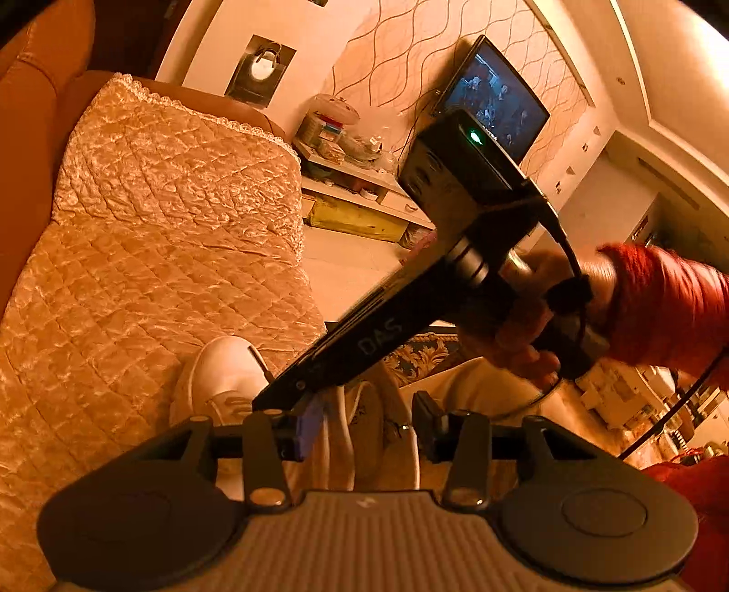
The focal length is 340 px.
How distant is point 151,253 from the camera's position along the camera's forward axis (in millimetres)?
445

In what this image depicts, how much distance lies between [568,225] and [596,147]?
107.9 centimetres

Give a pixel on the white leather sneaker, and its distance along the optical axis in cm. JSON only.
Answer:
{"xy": [223, 378], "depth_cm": 28.8}

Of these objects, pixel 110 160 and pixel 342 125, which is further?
pixel 342 125

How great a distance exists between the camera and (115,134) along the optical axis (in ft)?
1.337

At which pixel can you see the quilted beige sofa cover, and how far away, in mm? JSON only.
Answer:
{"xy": [137, 254], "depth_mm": 426}

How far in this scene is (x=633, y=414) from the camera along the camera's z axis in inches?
22.07

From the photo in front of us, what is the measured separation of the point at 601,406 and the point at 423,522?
0.788 m

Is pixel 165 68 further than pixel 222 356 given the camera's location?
Yes

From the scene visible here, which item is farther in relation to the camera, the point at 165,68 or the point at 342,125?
the point at 342,125

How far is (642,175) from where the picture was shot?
2.900 metres

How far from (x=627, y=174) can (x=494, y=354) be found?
4.617m

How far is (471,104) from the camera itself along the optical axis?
5.930 feet

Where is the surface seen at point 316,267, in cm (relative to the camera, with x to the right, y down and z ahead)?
(-23.0, -22.1, 149.6)

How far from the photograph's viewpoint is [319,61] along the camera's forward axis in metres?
1.337

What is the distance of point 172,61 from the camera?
1024mm

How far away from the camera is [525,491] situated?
5.6 centimetres

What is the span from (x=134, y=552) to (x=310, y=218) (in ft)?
5.928

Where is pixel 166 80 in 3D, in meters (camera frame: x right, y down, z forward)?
(-0.952, -1.110, 1.083)
